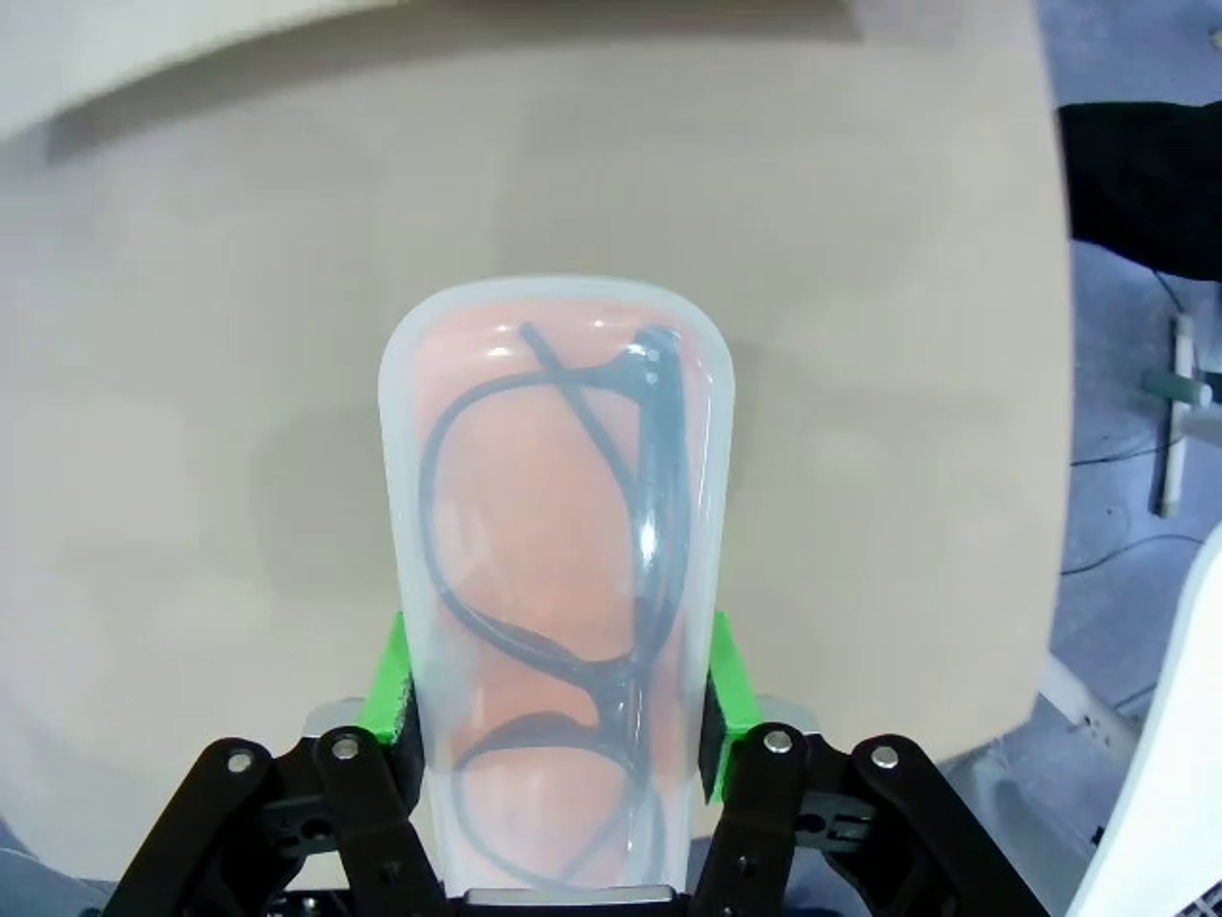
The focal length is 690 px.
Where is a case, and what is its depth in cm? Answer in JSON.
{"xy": [552, 440], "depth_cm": 11.5}
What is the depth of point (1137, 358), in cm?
124.6
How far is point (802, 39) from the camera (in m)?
0.198
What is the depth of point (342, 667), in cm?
25.0
